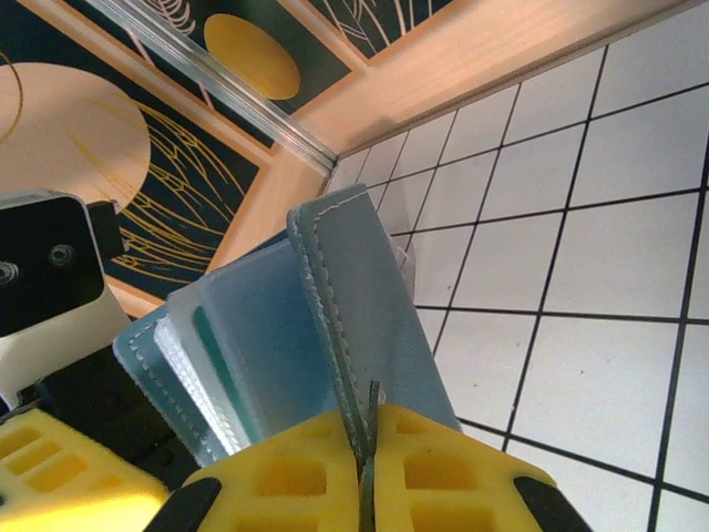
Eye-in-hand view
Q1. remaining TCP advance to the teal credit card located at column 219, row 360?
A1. approx. 2.7 cm

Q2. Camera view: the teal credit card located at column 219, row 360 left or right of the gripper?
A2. left

